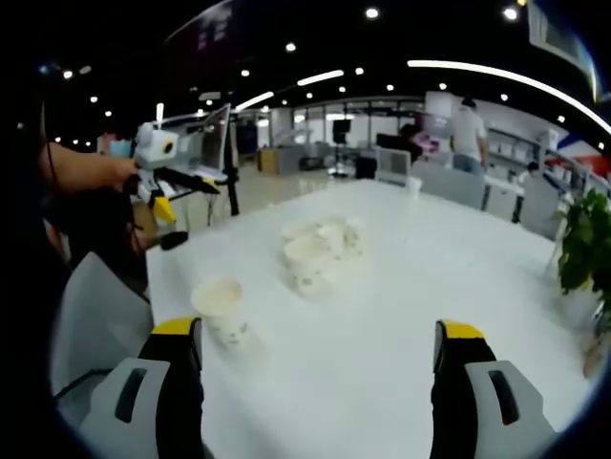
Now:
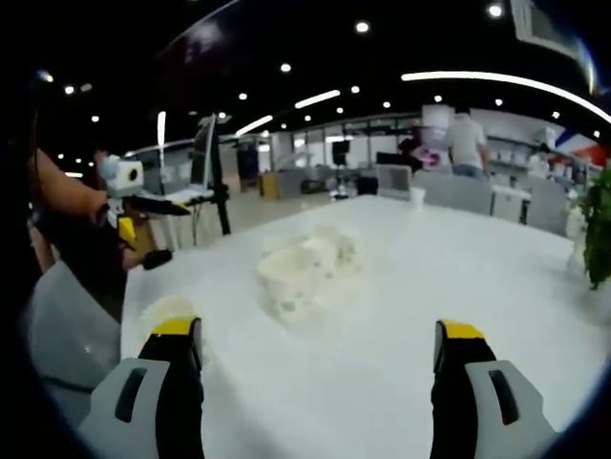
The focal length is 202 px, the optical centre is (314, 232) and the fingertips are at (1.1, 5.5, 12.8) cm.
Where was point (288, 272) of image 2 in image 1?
[306, 255]
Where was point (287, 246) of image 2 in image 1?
[304, 232]
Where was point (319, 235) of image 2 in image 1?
[329, 224]
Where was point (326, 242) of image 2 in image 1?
[335, 230]
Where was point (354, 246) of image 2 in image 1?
[358, 234]
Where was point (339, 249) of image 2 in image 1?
[344, 235]
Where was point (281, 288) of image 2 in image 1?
[303, 268]
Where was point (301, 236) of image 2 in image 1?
[314, 223]
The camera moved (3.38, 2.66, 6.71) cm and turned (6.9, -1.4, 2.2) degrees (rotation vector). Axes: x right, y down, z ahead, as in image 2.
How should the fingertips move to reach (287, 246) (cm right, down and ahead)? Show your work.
Match in image 1: (304, 232)
Lens distortion: small
Without the rotation = (304, 232) rotated by (-6.9, 1.4, -2.2) degrees = (309, 257)
Disparity in x = 309 - 287 = 22 px
Pixels from centre = 309 - 314 = -5 px
Depth = (focal length · move right - pixels from centre · move ahead) / disparity = (202 · 3.38 - (-5) · 6.71) / 22 = (682.76 - (-33.55)) / 22 = 716.31 / 22 = 32.6 cm
Right of the camera = (x - centre x) · depth / focal length = (287 - 314) · 32.6 / 202 = -4.4 cm
Down from the camera = (y - centre y) · depth / focal length = (246 - 232) · 32.6 / 202 = 2.3 cm
Offset = (right, down, depth) - fingertips = (-4.4, 2.3, 32.6) - (1.1, 5.5, 12.8) = (-5.5, -3.2, 19.8) cm
Is that point where the fingertips would close? no
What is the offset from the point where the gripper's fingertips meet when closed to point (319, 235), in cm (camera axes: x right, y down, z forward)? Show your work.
Match in image 1: (329, 224)
Lens distortion: small
Without the rotation = (329, 224) rotated by (-6.9, 1.4, -2.2) degrees = (334, 248)
Disparity in x = 334 - 319 = 15 px
Pixels from centre = 334 - 314 = 20 px
Depth = (focal length · move right - pixels from centre · move ahead) / disparity = (202 · 3.38 - 20 · 6.71) / 15 = (682.76 - 134.2) / 15 = 548.56 / 15 = 36.6 cm
Right of the camera = (x - centre x) · depth / focal length = (319 - 314) · 36.6 / 202 = 0.9 cm
Down from the camera = (y - centre y) · depth / focal length = (235 - 232) · 36.6 / 202 = 0.5 cm
Offset = (right, down, depth) - fingertips = (0.9, 0.5, 36.6) - (1.1, 5.5, 12.8) = (-0.2, -5.0, 23.8) cm
Is that point where the fingertips would close? no
